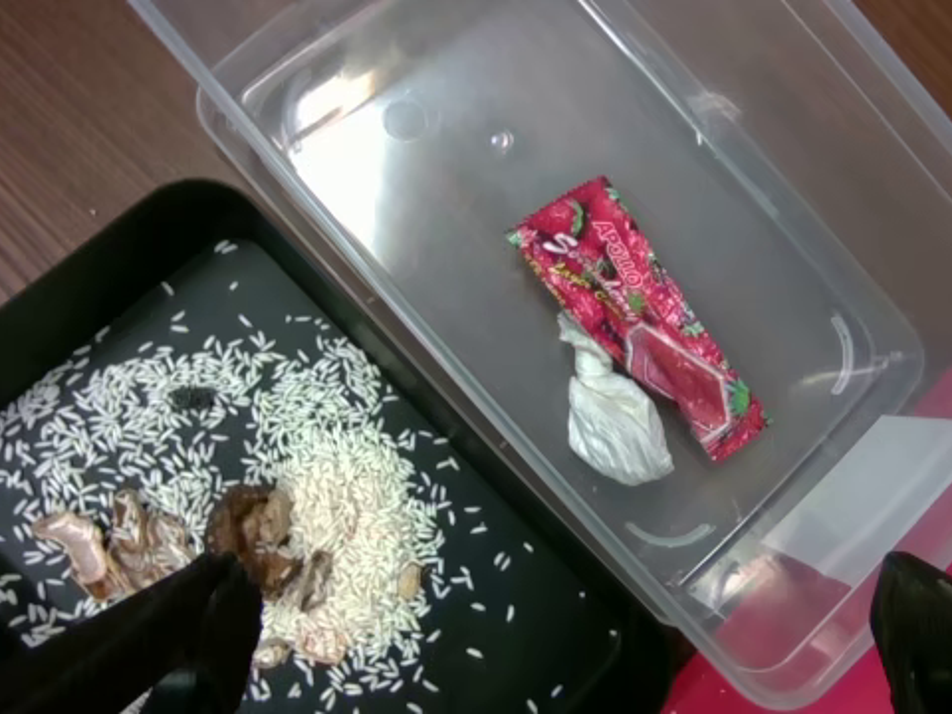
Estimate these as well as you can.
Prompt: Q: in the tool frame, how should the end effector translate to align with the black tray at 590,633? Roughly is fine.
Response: Right by 10 mm / down by 157 mm.

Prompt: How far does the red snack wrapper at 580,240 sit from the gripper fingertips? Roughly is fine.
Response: 204 mm.

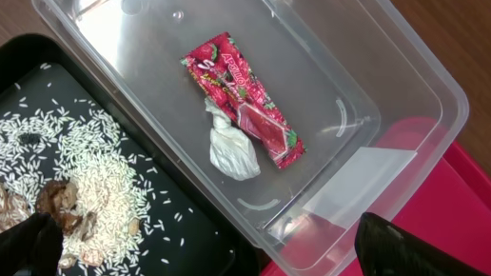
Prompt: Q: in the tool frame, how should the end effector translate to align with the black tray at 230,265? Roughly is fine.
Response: Right by 20 mm / down by 167 mm.

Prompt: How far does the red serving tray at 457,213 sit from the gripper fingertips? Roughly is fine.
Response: 356 mm.

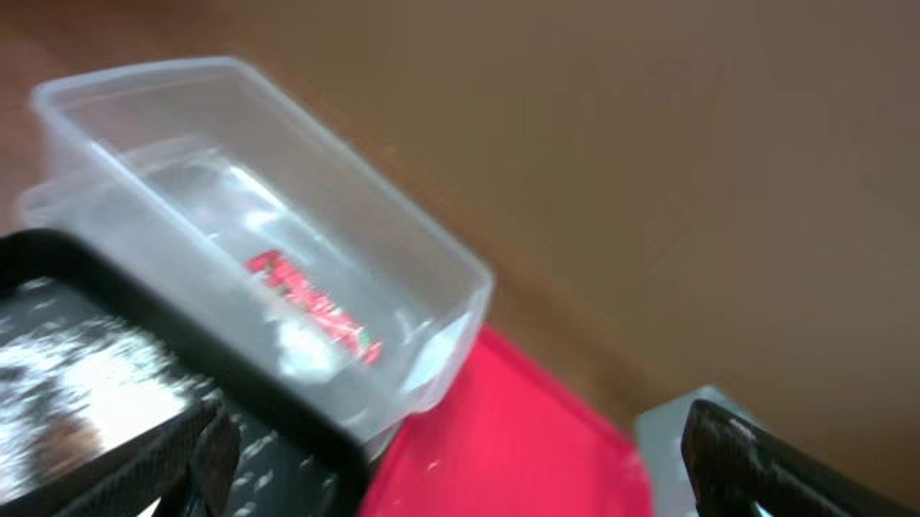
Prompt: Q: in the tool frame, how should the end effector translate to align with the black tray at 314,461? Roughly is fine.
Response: Left by 106 mm / down by 207 mm.

